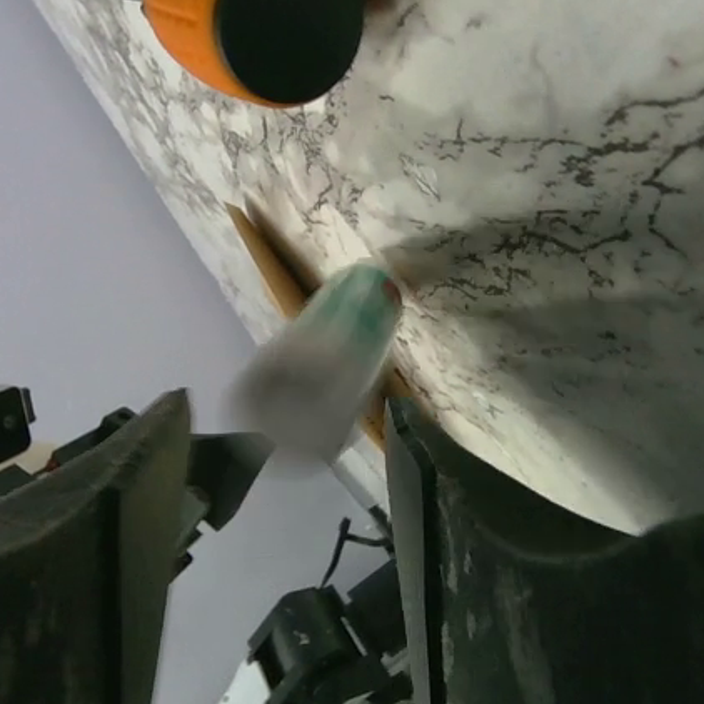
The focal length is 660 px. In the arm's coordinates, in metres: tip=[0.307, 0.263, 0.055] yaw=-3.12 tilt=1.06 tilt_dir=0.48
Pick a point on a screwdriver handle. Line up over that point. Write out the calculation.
Screwdriver handle: pixel (254, 9)
Spot straight below the gripper: (438, 314)
Error right in the picture: about -0.033 m
Error up in the picture: about 0.080 m
Picture right, in the arm's axes = (cos(yaw), sin(yaw)) = (cos(-3.12), sin(-3.12)) = (-1.000, -0.022)
Picture up, in the arm's axes = (-sin(yaw), cos(yaw)) = (0.022, -1.000)
Move = error right * picture right + error up * picture up = -0.033 * (-1.000, -0.022) + 0.080 * (0.022, -1.000) = (0.035, -0.079) m
Target = tip + move = (0.307, 0.263) + (0.035, -0.079) = (0.342, 0.184) m
Length of the move = sqrt(0.035^2 + (-0.079)^2) = 0.086 m
Already lined up (within 0.02 m)? 0.086 >= 0.02, so no
